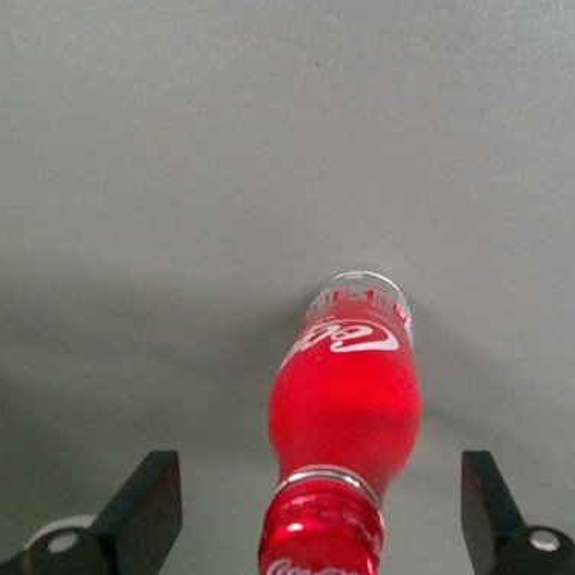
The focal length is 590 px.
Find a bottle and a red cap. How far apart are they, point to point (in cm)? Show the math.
Bottle: pixel (345, 412), depth ≈ 17.1 cm
Red cap: pixel (323, 528), depth ≈ 12.8 cm
Gap in the image plane ≈ 1.5 cm
Depth gap = 17.1 − 12.8 = 4.3 cm
Total distance = √(gap in the image plane² + depth gap²) = √(1.5² + 4.3²) = 4.6 cm
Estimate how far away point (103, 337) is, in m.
0.318
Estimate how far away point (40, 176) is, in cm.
30.1
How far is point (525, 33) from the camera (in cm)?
27.3
